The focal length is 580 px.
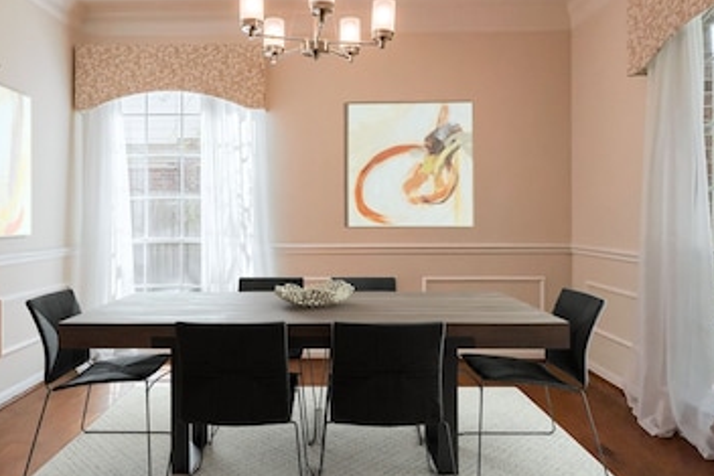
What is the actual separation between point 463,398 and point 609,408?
881 mm

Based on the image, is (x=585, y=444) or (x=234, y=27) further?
(x=234, y=27)

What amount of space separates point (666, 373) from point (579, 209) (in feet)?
5.51

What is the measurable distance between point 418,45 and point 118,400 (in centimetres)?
349

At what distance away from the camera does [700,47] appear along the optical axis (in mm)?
3153

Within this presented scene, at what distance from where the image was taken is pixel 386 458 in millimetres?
2908

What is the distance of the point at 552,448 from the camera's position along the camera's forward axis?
122 inches

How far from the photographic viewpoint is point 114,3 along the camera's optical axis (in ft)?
14.5

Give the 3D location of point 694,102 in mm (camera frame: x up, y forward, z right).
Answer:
(725, 3163, 1769)

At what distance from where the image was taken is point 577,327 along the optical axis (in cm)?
290

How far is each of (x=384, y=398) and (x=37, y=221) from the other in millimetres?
3015

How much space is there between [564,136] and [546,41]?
79 centimetres

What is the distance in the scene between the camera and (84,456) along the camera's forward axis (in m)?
2.87

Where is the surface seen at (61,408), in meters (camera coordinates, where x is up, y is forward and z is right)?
(-1.07, 3.59, -1.87)

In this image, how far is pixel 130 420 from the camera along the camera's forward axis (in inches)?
133

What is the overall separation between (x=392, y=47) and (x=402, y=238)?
1556 millimetres

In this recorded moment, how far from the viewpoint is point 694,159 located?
317 cm

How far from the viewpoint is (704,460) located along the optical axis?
3.03m

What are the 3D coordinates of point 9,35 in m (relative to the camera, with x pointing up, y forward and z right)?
(1.33, 3.58, -2.28)

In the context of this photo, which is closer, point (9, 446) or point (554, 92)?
point (9, 446)

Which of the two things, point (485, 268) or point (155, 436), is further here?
point (485, 268)
